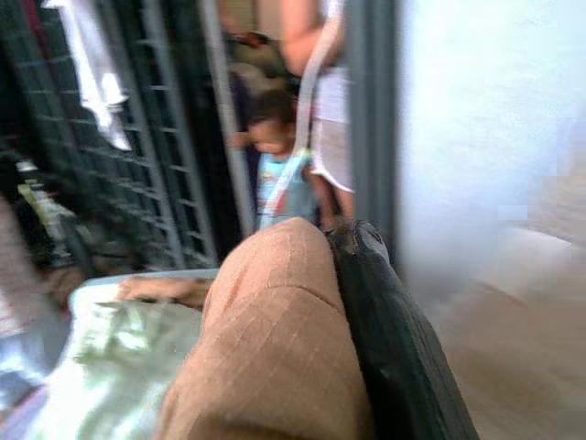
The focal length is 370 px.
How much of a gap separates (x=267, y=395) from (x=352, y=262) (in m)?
0.029

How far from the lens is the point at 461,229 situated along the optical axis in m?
0.716

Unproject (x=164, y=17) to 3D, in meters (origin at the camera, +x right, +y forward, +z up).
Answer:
(-0.379, 1.067, 0.564)

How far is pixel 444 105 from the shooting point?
65.8 centimetres

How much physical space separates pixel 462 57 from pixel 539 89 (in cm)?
12.8

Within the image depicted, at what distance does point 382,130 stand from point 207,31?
746 mm

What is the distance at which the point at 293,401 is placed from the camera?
60mm

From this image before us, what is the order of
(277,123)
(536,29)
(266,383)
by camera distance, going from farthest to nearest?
(277,123) → (536,29) → (266,383)

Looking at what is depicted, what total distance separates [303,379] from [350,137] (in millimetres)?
722

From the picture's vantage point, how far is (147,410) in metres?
0.288

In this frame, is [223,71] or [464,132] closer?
[464,132]

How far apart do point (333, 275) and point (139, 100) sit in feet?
4.420

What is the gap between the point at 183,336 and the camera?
0.346 m

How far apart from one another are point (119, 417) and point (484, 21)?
2.241 feet

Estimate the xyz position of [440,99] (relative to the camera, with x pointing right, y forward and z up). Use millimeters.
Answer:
(258, 659, 202)

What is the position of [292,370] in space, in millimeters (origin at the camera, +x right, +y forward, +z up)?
(-1, 62, -26)

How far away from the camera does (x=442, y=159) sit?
2.286 feet

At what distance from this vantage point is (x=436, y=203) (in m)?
0.737

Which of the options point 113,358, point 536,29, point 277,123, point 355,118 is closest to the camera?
point 113,358

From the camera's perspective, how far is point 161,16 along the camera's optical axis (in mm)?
1058

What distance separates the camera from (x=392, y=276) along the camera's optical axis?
0.072 m

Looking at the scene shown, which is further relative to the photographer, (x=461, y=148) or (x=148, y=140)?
(x=148, y=140)
